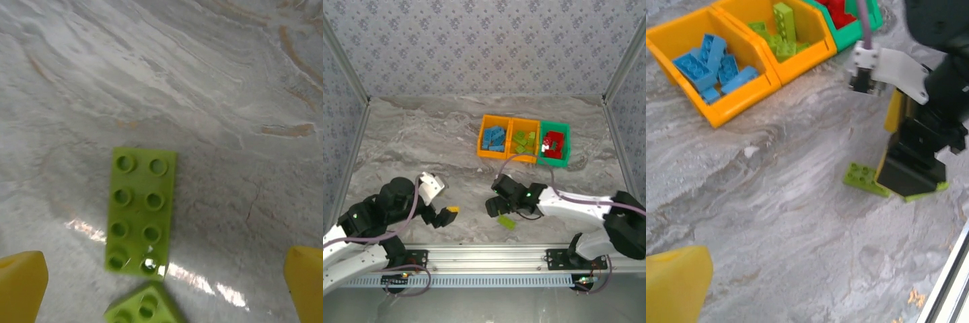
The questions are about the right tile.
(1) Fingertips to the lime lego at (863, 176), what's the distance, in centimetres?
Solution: About 25.7 cm.
